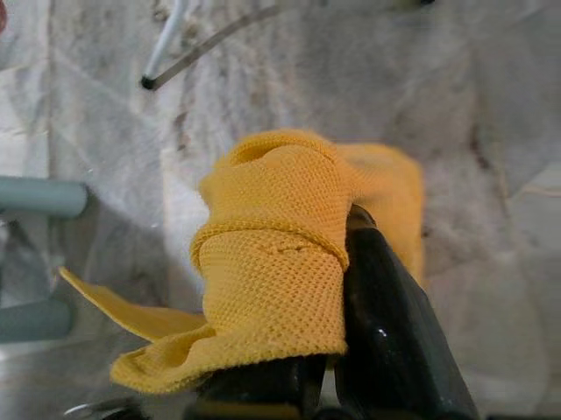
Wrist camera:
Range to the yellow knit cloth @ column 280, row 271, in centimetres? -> 6 cm
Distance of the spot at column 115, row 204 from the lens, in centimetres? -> 82 cm
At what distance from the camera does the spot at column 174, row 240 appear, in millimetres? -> 769 mm
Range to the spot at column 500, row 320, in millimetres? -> 580 mm
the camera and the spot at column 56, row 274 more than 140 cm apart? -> nope
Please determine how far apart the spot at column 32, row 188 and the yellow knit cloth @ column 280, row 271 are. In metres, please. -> 0.86 m
